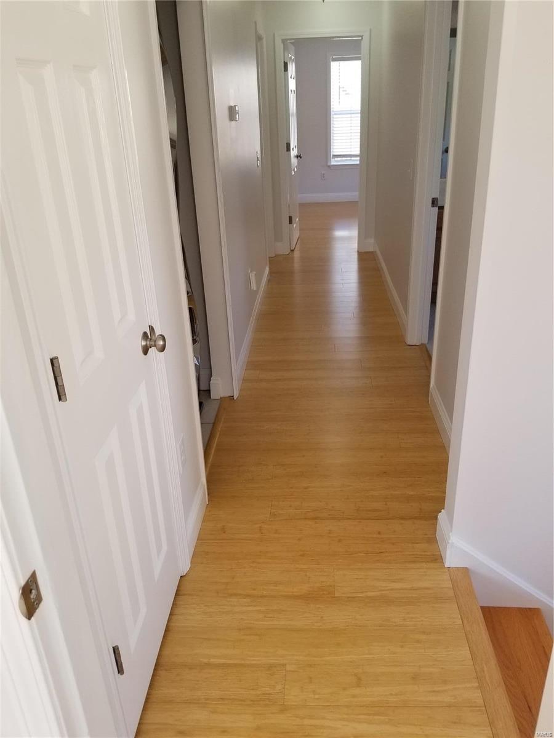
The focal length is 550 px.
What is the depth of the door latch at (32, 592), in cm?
79.0
